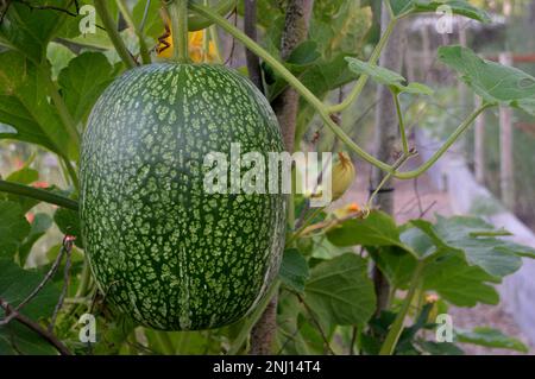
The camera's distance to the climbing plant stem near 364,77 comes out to 107.9 centimeters.
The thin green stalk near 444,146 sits 106.4 centimeters from the camera.
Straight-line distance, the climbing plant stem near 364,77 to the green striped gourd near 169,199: 21.7 centimeters.
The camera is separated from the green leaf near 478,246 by 132.6 centimeters.
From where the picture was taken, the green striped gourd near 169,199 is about 101.3 centimeters away.
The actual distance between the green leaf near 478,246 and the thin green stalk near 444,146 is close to 29.2 centimeters.
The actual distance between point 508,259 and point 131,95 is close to 47.7 centimeters.
